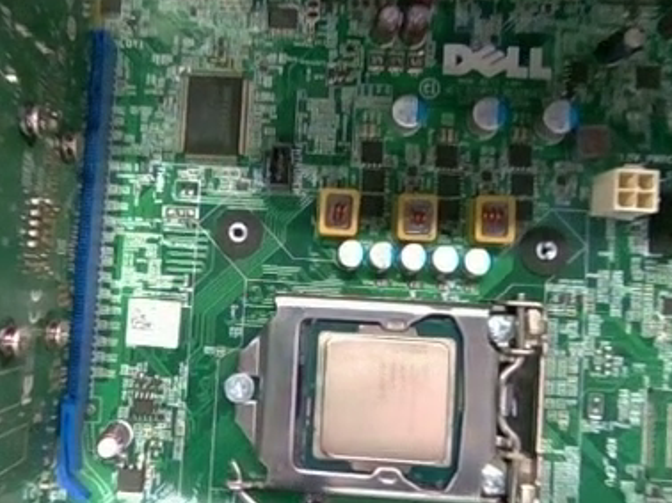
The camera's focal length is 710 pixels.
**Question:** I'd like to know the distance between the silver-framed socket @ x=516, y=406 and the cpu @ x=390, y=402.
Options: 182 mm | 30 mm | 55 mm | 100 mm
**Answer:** 30 mm

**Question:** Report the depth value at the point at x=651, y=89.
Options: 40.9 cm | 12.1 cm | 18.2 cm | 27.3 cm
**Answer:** 18.2 cm

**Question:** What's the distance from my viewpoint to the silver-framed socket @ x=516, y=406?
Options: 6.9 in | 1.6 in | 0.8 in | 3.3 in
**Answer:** 6.9 in

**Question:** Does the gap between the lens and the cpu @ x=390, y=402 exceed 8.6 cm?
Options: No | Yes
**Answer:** Yes

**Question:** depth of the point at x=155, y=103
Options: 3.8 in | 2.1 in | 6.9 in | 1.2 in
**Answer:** 6.9 in

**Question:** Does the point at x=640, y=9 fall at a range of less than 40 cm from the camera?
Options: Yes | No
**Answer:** Yes

